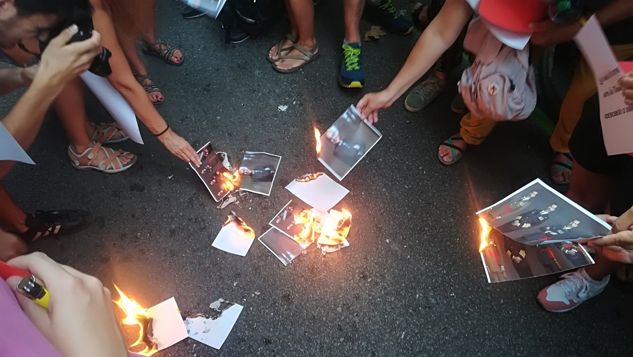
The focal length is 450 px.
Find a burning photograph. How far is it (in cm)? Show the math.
Position in the image: (542, 217)
Edge pixels: (478, 211), (609, 227)
Apparent size = sqrt((609 - 478)^2 + (227 - 211)^2) = 132 px
Actual size: about 32.1 cm
Distance = focal length * actual size / apparent size = 450 * 32.1 / 132 = 109.4 cm
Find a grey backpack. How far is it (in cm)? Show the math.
Position in the image: (497, 78)
Edge pixels: (472, 21), (515, 120)
Apparent size = sqrt((515 - 472)^2 + (120 - 21)^2) = 108 px
Actual size: about 28.3 cm
Distance = focal length * actual size / apparent size = 450 * 28.3 / 108 = 117.9 cm
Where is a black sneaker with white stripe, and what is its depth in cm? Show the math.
Position in the image: (55, 224)
Edge pixels: (18, 234), (92, 217)
Apparent size = sqrt((92 - 18)^2 + (234 - 217)^2) = 76 px
Actual size: about 22.5 cm
Distance = focal length * actual size / apparent size = 450 * 22.5 / 76 = 133.2 cm
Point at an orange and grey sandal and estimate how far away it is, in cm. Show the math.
Position in the image: (104, 164)
Edge pixels: (68, 155), (135, 162)
Apparent size = sqrt((135 - 68)^2 + (162 - 155)^2) = 67 px
Actual size: about 22.1 cm
Distance = focal length * actual size / apparent size = 450 * 22.1 / 67 = 148.4 cm
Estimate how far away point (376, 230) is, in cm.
134.3
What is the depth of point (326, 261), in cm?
128.5
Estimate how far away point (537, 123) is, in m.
1.55
